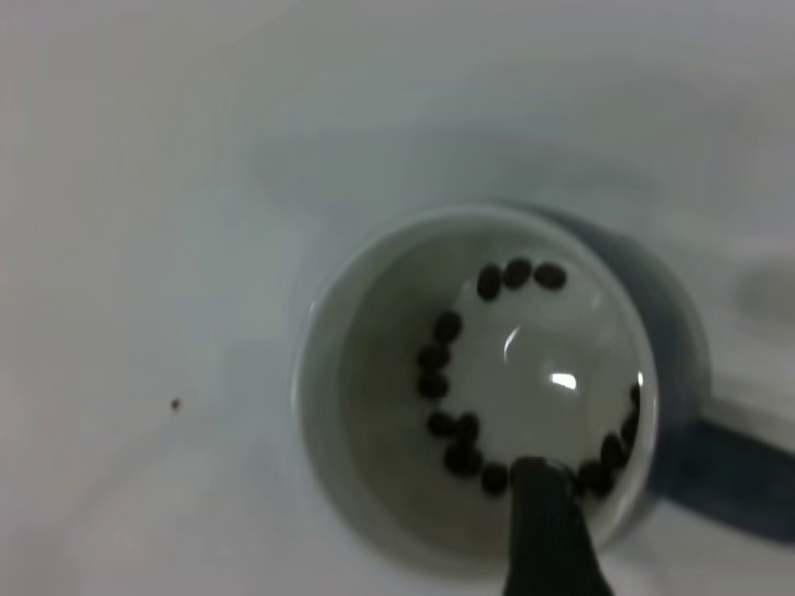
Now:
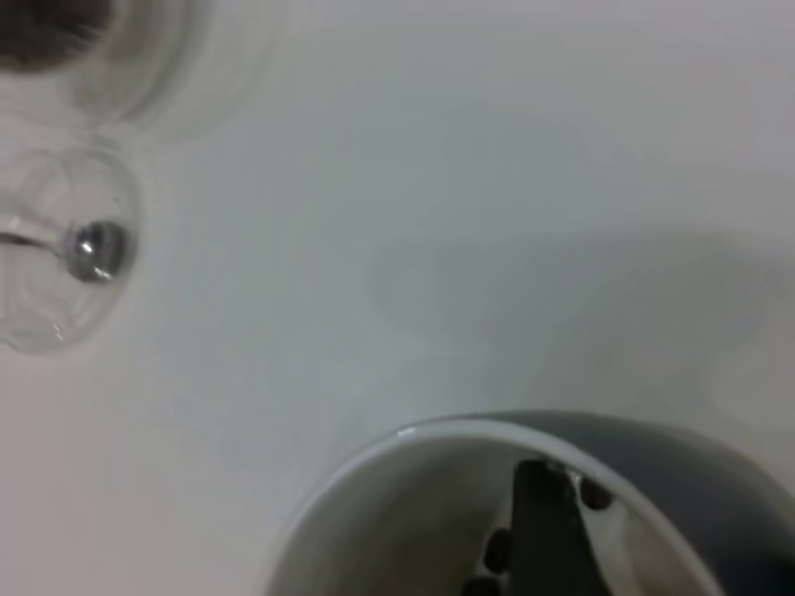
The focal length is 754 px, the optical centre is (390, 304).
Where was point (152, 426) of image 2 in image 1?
out of view
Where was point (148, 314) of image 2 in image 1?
out of view
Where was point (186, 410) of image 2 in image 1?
out of view
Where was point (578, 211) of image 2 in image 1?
[176, 43]
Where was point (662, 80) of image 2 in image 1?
out of view
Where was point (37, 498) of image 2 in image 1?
out of view
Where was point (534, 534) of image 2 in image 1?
on the gripper
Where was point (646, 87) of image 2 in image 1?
out of view
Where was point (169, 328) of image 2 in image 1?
out of view
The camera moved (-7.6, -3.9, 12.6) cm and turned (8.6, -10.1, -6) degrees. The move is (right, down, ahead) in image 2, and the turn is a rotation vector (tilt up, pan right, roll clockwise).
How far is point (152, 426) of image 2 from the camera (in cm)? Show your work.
In image 1: out of view, so can't triangulate
Depth by eye: about 28.8 cm
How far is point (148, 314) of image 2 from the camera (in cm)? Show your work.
In image 1: out of view, so can't triangulate
Depth by eye: about 30.2 cm
